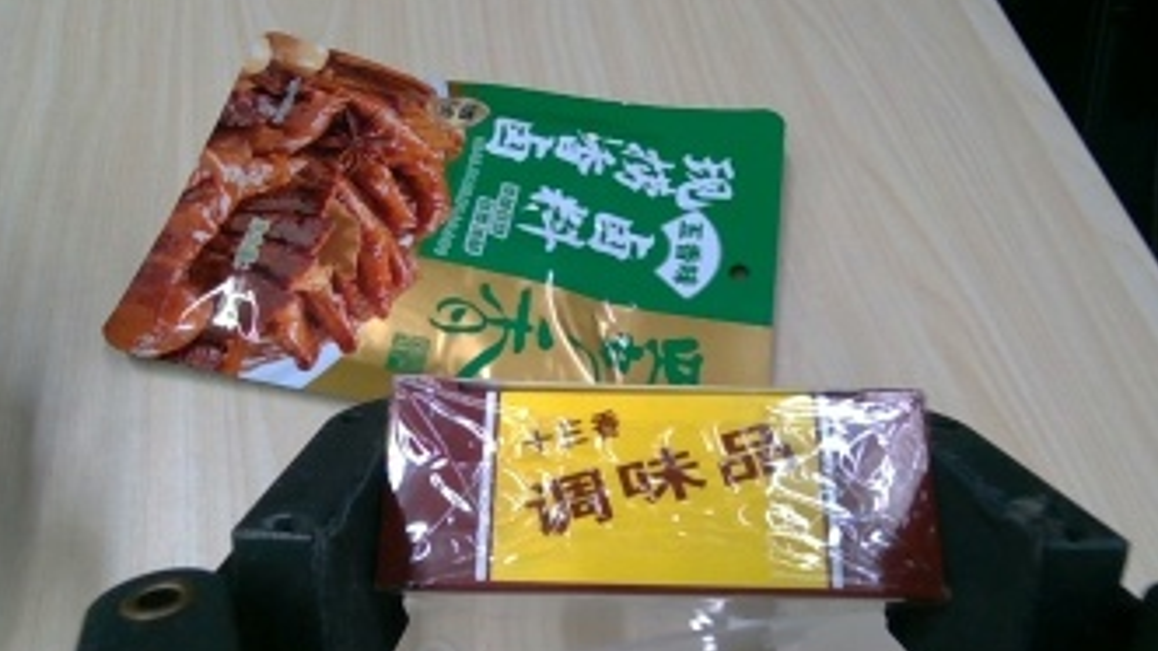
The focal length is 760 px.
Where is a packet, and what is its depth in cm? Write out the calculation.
Pixel: (456, 229)
Edges: (183, 195), (771, 287)
Size in pixels = sqrt((771 - 183)^2 + (287 - 195)^2) = 595 px
Physical size: about 22.6 cm
Distance = focal length * physical size / size in pixels = 760 * 22.6 / 595 = 28.9 cm
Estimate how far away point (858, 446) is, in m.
0.083
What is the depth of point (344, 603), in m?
0.072
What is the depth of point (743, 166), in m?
0.313
